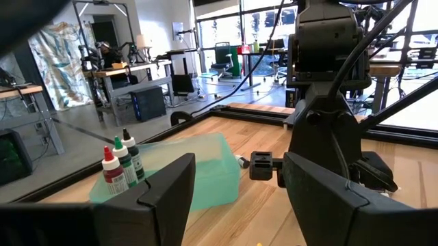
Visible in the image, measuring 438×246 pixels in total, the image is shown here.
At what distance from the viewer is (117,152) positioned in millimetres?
427

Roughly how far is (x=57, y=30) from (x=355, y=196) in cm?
509.7

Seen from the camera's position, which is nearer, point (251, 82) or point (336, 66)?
point (336, 66)

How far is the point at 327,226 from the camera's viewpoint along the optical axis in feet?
0.23

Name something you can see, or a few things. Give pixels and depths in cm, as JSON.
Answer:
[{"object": "tray", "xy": [204, 170], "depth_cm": 51.4}]

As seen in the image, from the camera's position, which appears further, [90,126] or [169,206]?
[90,126]

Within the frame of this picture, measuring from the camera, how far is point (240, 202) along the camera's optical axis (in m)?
0.40

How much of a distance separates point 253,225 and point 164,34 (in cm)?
490.4

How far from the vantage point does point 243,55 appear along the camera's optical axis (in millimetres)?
4553

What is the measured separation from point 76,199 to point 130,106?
11.448ft

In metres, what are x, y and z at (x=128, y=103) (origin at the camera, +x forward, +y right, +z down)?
(3.661, -1.524, -0.347)

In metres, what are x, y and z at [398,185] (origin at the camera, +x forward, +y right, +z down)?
(0.402, 0.327, 0.111)

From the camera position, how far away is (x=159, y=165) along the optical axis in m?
0.55

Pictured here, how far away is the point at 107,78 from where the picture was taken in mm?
3137

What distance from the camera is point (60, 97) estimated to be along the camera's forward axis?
4.14 metres

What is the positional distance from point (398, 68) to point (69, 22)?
485.9 centimetres

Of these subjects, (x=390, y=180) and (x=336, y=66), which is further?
(x=390, y=180)

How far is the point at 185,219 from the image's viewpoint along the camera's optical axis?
90 millimetres
